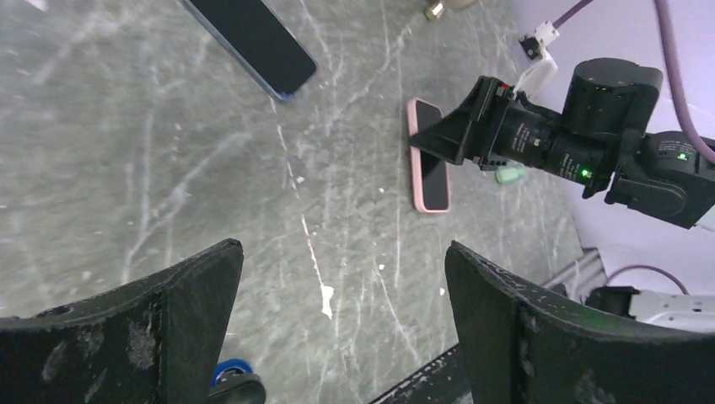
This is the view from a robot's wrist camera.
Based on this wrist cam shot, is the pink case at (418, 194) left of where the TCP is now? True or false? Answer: False.
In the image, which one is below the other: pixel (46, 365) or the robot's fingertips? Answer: Pixel (46, 365).
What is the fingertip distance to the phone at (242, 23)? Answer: About 33.0 centimetres.
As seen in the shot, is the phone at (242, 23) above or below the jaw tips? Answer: Above.
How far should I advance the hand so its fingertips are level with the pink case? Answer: About 23.1 centimetres.
